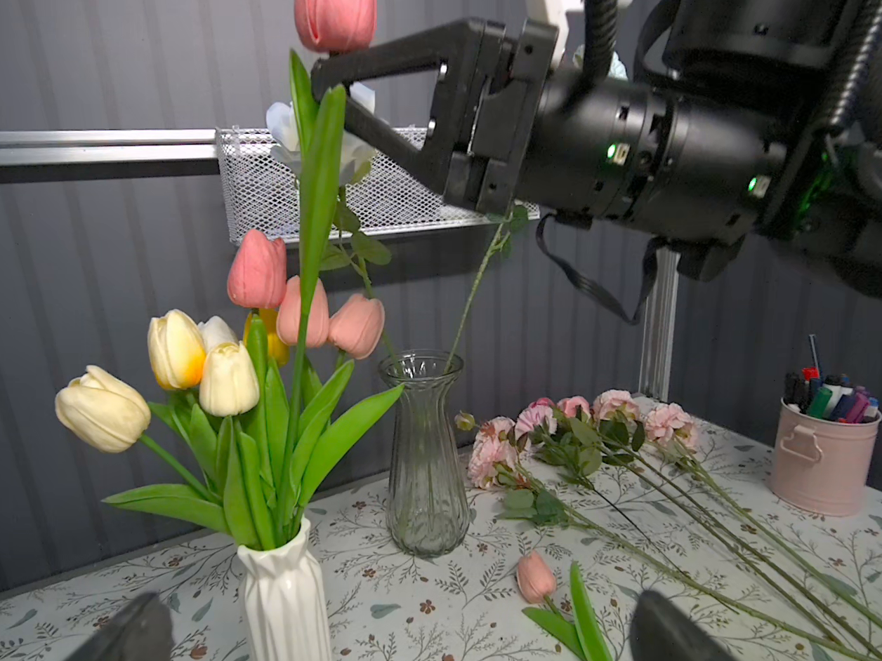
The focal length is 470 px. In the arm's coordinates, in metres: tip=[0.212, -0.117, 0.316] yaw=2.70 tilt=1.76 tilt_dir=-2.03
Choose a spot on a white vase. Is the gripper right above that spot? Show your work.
White vase: at (280, 588)
Where the gripper would land: below the image
Offset right in the image ≈ -0.091 m
Offset up in the image ≈ 0.186 m
Image right, in the arm's axes = (cos(yaw), sin(yaw)) = (cos(2.70), sin(2.70)) = (-0.904, 0.427)
Image up, in the arm's axes = (-sin(yaw), cos(yaw)) = (-0.427, -0.904)
Move = offset right × image right + offset up × image up = -0.091 × (-0.904, 0.427) + 0.186 × (-0.427, -0.904) = (0.003, -0.207) m
Target = tip + move = (0.212, -0.117) + (0.003, -0.207) = (0.215, -0.324) m
Distance to move = √(0.003² + (-0.207)²) = 0.207 m
Lined up (within 0.02 m)? 0.207 ≥ 0.02, so no
